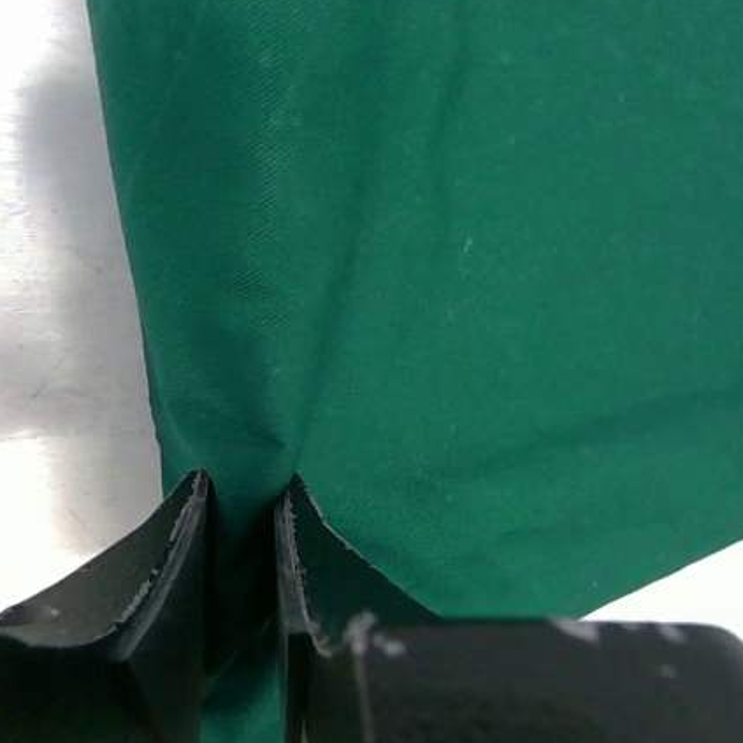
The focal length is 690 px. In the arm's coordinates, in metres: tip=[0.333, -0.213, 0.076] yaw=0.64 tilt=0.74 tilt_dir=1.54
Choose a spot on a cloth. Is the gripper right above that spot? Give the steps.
Cloth: pixel (483, 239)
Spot straight below the gripper: (155, 404)
Error right in the picture ≈ 0.085 m
Error up in the picture ≈ 0.046 m
Picture right, in the arm's axes = (cos(yaw), sin(yaw)) = (cos(0.64), sin(0.64)) = (0.802, 0.597)
Picture up, in the arm's axes = (-sin(yaw), cos(yaw)) = (-0.597, 0.802)
Move = error right * picture right + error up * picture up = 0.085 * (0.802, 0.597) + 0.046 * (-0.597, 0.802) = (0.041, 0.088) m
Goal = tip + move = (0.333, -0.213) + (0.041, 0.088) = (0.374, -0.125) m
Length of the move = sqrt(0.041^2 + 0.088^2) = 0.097 m
Lined up (within 0.02 m)? 0.097 >= 0.02, so no
